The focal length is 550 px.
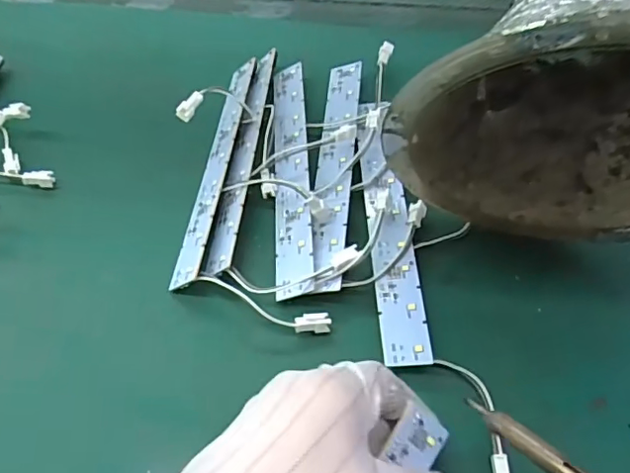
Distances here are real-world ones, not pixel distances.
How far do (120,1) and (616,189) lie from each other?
0.428 meters

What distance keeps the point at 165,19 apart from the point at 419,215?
11.66 inches

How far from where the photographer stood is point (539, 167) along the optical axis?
33.3 cm

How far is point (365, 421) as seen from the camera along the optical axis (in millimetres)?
219

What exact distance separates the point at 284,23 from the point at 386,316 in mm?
291

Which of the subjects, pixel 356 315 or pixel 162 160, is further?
pixel 162 160

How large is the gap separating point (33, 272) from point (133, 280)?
0.204ft

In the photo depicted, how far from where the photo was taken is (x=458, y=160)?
0.318 metres

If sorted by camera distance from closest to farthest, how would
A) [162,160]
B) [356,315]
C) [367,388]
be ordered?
[367,388], [356,315], [162,160]

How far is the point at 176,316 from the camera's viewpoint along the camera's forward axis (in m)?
0.313

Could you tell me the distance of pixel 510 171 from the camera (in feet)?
1.089

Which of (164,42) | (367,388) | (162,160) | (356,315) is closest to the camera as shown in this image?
(367,388)

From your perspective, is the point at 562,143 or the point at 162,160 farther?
the point at 162,160

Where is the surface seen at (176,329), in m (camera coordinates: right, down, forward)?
(-0.079, 0.053, 0.310)

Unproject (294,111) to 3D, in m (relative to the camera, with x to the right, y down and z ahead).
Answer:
(-0.015, -0.088, 0.390)

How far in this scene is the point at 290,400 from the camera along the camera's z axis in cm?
20.4

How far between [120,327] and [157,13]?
30.6cm

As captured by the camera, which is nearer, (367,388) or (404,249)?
(367,388)

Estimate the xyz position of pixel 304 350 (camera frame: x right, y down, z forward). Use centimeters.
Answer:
(-0.6, 6.2, 30.1)

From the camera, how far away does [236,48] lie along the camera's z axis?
1.482 feet

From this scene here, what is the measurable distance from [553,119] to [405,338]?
0.156 metres

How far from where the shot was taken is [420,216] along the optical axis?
1.112 ft

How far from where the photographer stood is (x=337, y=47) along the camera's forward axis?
0.440 metres
